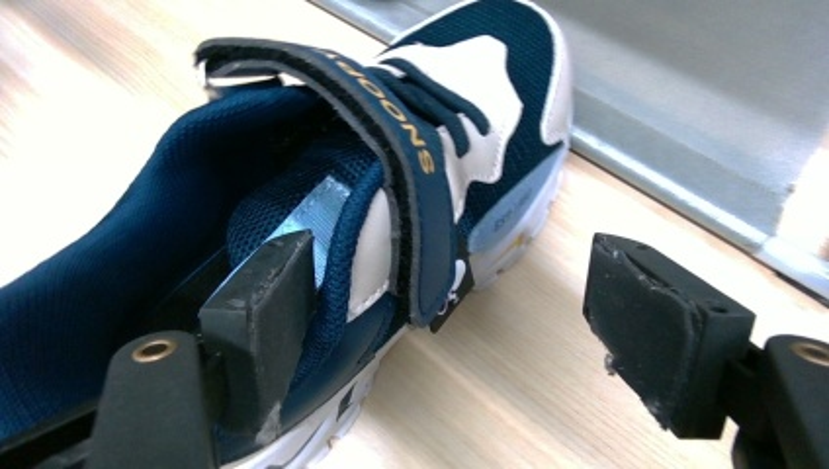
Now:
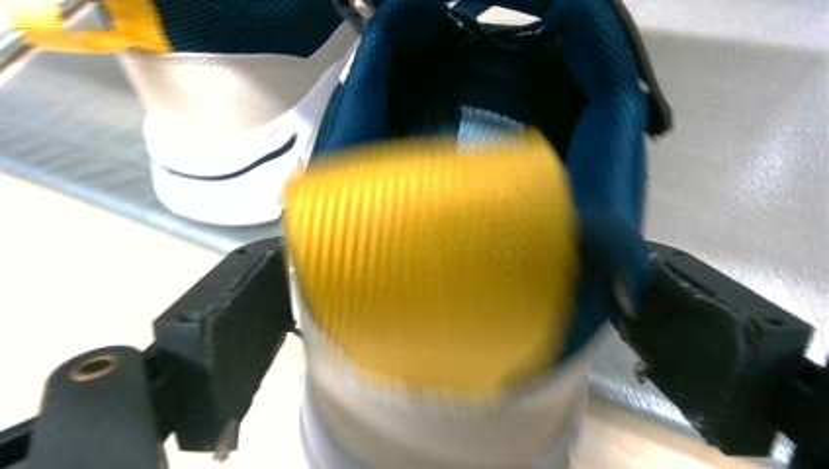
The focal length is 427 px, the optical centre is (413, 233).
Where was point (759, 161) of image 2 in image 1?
[799, 35]
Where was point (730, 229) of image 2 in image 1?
[747, 79]
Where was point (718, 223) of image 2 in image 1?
[739, 73]
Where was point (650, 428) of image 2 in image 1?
[627, 189]
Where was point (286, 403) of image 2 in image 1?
hidden
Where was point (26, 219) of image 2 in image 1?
out of view
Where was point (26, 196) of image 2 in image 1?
out of view
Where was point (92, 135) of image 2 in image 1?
out of view
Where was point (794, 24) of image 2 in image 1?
out of view
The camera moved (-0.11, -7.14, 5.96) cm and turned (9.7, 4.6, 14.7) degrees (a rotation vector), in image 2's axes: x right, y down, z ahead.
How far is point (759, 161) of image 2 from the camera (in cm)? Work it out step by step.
In image 1: (799, 35)
Lens distortion: small
With the camera's turn undone = (799, 35) rotated by (-9.7, -4.6, -14.7) degrees = (672, 51)
Disparity in y = 51 - 161 = -110 px
Pixels from centre = 51 - 233 = -182 px
Depth = (focal length * move down - pixels from centre * move ahead) / disparity = (427 * (-7.14) - (-182) * 5.96) / (-110) = (-3048.78 - (-1084.72)) / (-110) = -1964.06 / (-110) = 17.9 cm
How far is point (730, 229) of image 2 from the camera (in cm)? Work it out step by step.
In image 1: (747, 79)
Lens distortion: small
With the camera's turn undone = (747, 79) rotated by (-9.7, -4.6, -14.7) degrees = (644, 96)
Disparity in y = 96 - 229 = -133 px
Pixels from centre = 96 - 233 = -137 px
Depth = (focal length * move down - pixels from centre * move ahead) / disparity = (427 * (-7.14) - (-137) * 5.96) / (-133) = (-3048.78 - (-816.52)) / (-133) = -2232.26 / (-133) = 16.8 cm
